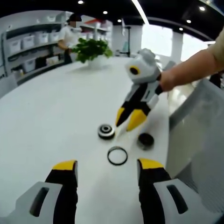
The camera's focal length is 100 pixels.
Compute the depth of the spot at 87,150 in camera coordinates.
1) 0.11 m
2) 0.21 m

2)

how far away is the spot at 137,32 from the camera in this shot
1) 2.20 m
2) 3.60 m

2)

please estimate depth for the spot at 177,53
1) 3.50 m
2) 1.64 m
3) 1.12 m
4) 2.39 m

1)

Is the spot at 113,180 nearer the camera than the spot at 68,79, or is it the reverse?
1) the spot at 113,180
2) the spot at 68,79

1)

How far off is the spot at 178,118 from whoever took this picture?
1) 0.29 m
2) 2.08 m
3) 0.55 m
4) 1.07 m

1)

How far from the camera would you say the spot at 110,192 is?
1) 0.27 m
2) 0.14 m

2)

